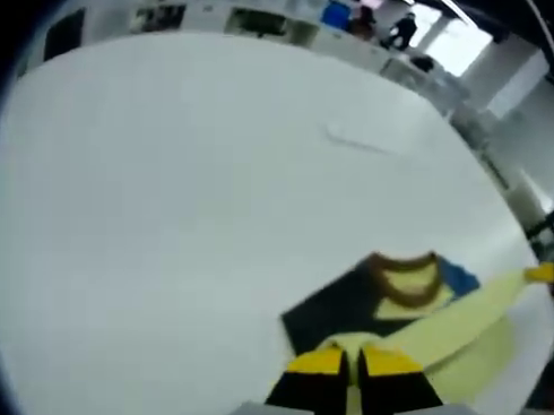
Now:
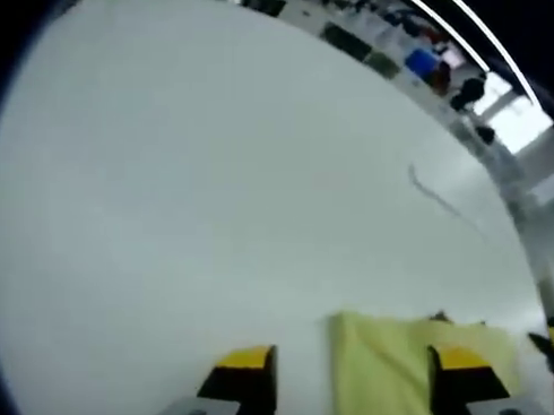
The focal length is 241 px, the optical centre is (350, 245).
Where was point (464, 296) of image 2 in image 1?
[409, 234]
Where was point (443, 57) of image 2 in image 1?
[362, 2]
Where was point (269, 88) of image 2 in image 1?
[174, 111]
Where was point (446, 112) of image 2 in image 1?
[375, 53]
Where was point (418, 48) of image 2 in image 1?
[332, 1]
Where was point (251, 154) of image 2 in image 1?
[170, 182]
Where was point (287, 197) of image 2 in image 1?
[208, 206]
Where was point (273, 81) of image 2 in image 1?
[176, 102]
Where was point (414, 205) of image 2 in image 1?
[336, 163]
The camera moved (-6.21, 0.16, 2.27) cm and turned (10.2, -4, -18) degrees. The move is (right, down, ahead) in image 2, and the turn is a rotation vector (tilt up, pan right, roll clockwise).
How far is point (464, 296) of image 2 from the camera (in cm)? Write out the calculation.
Same point in image 1: (409, 234)
Lens distortion: too large to triangulate
Estimated depth: about 31.9 cm
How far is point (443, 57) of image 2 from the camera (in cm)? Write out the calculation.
Same point in image 1: (362, 2)
Lens distortion: too large to triangulate
Estimated depth: about 349.5 cm
